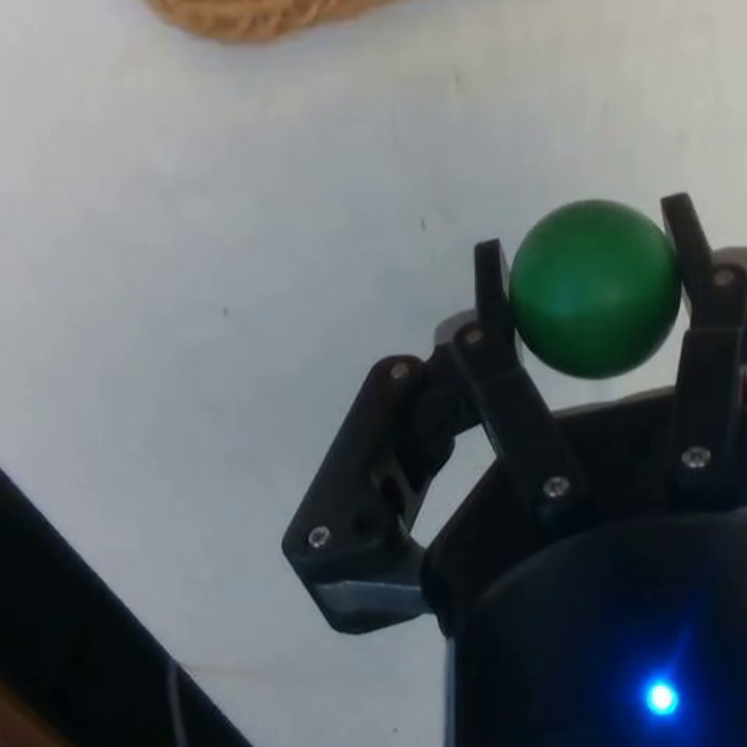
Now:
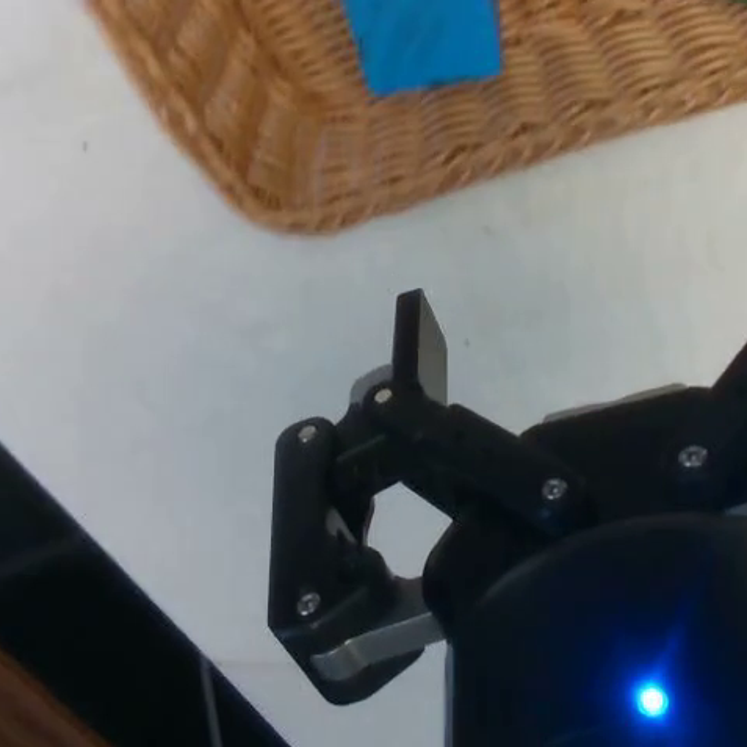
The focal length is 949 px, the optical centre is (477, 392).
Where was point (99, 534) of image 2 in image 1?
out of view
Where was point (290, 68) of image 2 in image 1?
out of view
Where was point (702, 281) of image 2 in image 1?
[700, 162]
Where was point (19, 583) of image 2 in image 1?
out of view
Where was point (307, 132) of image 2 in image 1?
out of view
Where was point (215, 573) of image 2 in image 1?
[122, 491]
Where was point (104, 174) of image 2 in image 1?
out of view
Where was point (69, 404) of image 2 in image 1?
out of view
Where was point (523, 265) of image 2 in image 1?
[495, 130]
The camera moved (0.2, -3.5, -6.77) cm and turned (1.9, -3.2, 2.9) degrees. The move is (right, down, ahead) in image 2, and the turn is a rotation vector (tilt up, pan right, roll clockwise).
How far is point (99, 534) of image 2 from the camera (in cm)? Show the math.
In image 1: out of view, so can't triangulate
Estimated depth ≈ 62.2 cm
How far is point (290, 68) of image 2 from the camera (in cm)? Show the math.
In image 1: out of view, so can't triangulate
Estimated depth ≈ 39.6 cm
